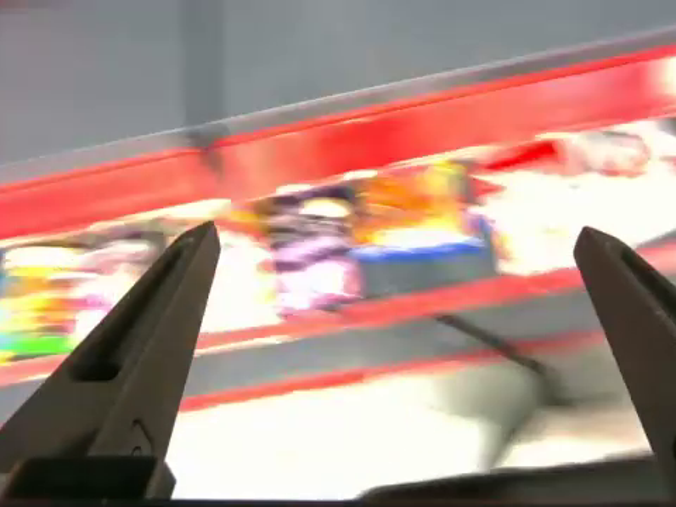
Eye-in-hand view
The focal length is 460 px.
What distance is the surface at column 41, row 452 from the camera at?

Maybe 2.6 in.

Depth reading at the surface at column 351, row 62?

It's about 10.2 in away.

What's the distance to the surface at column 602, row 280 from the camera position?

4.3 in, roughly.

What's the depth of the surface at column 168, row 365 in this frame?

Roughly 3.7 in.

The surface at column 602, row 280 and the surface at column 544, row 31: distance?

Around 7.3 in, point to point.

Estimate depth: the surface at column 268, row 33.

Roughly 11.0 in from the viewpoint.

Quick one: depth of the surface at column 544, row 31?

Its depth is about 9.4 in.

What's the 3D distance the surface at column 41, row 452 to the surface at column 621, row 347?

That's roughly 4.3 in.

